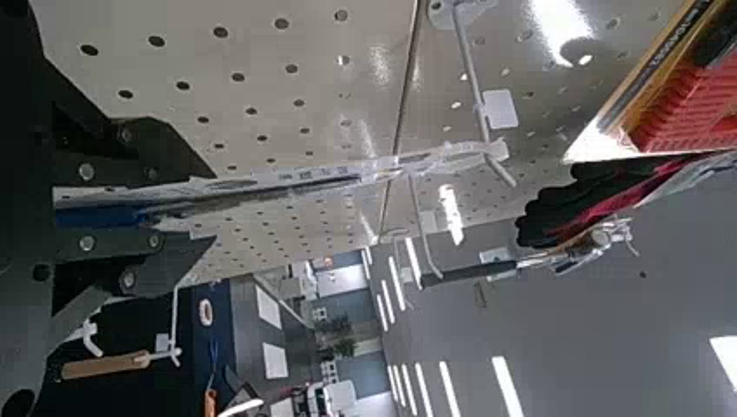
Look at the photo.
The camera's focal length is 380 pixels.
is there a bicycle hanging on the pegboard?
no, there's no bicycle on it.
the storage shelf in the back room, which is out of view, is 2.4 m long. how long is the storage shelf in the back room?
the storage shelf is 2.4 m long.
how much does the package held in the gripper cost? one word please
unknown
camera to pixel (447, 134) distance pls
Maybe 0.307 m.
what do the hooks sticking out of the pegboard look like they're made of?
they look like they're made of metal.
